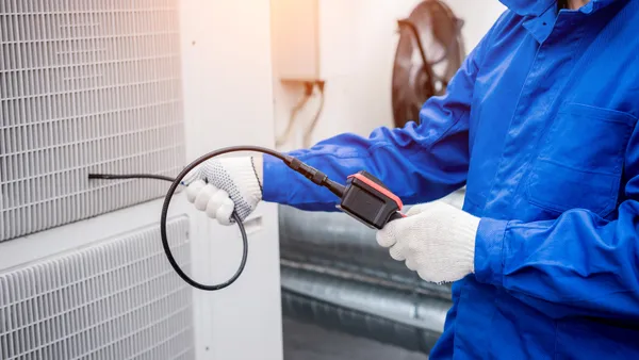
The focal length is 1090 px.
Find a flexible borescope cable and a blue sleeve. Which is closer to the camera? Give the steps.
Flexible borescope cable: at (193, 165), depth ≈ 144.8 cm
Blue sleeve: at (389, 153), depth ≈ 161.7 cm
Compare the depths: 144.8 < 161.7
Closer to the camera: flexible borescope cable
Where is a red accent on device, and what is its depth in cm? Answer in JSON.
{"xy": [378, 189], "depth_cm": 141.3}
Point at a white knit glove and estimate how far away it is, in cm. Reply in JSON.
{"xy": [433, 241], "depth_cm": 141.6}
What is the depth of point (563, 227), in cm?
132.2
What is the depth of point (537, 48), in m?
1.471
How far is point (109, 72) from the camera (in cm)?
160.5
